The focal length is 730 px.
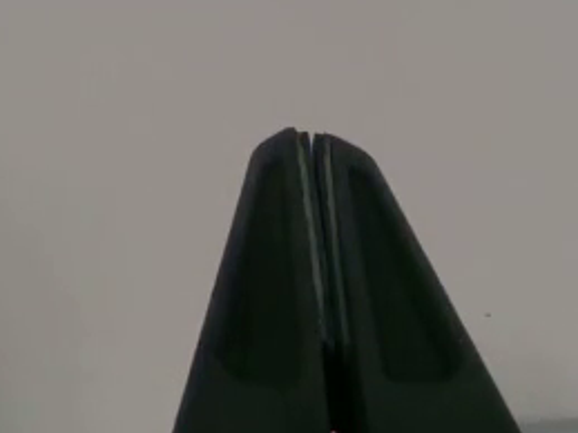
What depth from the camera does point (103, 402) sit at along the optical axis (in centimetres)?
30.9

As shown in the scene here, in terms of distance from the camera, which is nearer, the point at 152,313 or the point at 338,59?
the point at 152,313

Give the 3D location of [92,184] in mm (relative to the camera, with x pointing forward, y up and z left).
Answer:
(380, 17, 103)

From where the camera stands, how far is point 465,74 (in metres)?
0.43

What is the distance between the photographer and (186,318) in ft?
1.07

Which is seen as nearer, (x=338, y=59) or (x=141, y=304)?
(x=141, y=304)

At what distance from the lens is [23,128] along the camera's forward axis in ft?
1.33

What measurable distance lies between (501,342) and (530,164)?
0.11m

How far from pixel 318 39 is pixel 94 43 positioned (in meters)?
0.14

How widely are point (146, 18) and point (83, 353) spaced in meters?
0.24

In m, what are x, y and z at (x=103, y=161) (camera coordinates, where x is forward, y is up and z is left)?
(0.390, 0.030, 0.100)

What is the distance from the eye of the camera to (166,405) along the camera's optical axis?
0.30 m

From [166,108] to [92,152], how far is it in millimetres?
51

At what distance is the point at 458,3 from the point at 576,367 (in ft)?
0.84

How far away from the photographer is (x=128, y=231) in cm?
36.2

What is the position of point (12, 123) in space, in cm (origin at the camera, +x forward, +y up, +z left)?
(40.7, 5.3, 15.7)

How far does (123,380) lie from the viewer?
315mm

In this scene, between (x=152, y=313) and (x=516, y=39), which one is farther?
(x=516, y=39)

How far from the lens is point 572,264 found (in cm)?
34.9

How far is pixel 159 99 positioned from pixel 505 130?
0.20m

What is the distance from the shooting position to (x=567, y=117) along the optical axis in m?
0.41
